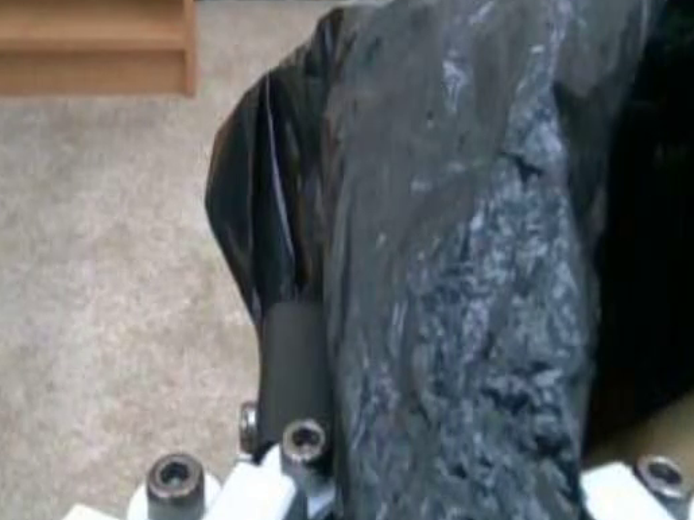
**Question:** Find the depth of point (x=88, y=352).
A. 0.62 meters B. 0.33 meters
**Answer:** A.

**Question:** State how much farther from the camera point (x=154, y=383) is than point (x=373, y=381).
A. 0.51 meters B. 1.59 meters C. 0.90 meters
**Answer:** A.

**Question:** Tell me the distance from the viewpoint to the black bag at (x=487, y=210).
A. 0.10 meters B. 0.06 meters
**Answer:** A.

